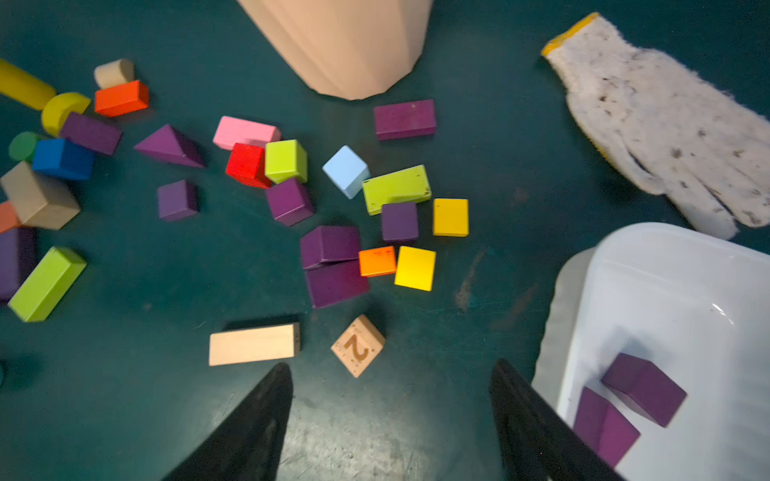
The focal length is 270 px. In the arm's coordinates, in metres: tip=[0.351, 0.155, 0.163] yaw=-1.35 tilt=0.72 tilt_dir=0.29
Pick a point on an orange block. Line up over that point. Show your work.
Orange block: at (376, 261)
Spot straight below the gripper: (397, 334)
Offset right in the picture ≈ -0.016 m
Offset up in the picture ≈ 0.057 m
Picture right, in the arm's axes = (cos(yaw), sin(yaw)) = (cos(-1.35), sin(-1.35)) = (0.219, -0.976)
Picture up, in the arm's axes = (-sin(yaw), cos(yaw)) = (0.976, 0.219)
Move = offset right × picture right + offset up × picture up = -0.016 × (0.219, -0.976) + 0.057 × (0.976, 0.219) = (0.052, 0.028) m
New position = tip + move = (0.351, 0.155) + (0.052, 0.028) = (0.403, 0.183) m
Length of the move = √(0.052² + 0.028²) = 0.059 m
Already lined up (within 0.02 m)? 0.059 ≥ 0.02, so no
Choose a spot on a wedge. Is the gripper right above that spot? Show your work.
Wedge: at (168, 148)
Spot straight below the gripper: (397, 334)
Offset right in the picture ≈ -0.224 m
Offset up in the picture ≈ 0.161 m
Picture right, in the arm's axes = (cos(yaw), sin(yaw)) = (cos(-1.35), sin(-1.35)) = (0.219, -0.976)
Picture up, in the arm's axes = (-sin(yaw), cos(yaw)) = (0.976, 0.219)
Move = offset right × picture right + offset up × picture up = -0.224 × (0.219, -0.976) + 0.161 × (0.976, 0.219) = (0.108, 0.254) m
New position = tip + move = (0.351, 0.155) + (0.108, 0.254) = (0.459, 0.409) m
Length of the move = √(0.108² + 0.254²) = 0.276 m
Lined up (within 0.02 m)? 0.276 ≥ 0.02, so no
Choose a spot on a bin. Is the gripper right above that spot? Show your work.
Bin: at (686, 292)
Spot straight below the gripper: (397, 334)
Offset right in the picture ≈ 0.242 m
Offset up in the picture ≈ 0.035 m
Picture right, in the arm's axes = (cos(yaw), sin(yaw)) = (cos(-1.35), sin(-1.35)) = (0.219, -0.976)
Picture up, in the arm's axes = (-sin(yaw), cos(yaw)) = (0.976, 0.219)
Move = offset right × picture right + offset up × picture up = 0.242 × (0.219, -0.976) + 0.035 × (0.976, 0.219) = (0.087, -0.229) m
New position = tip + move = (0.351, 0.155) + (0.087, -0.229) = (0.438, -0.074) m
Length of the move = √(0.087² + (-0.229)²) = 0.245 m
Lined up (within 0.02 m)? 0.245 ≥ 0.02, so no
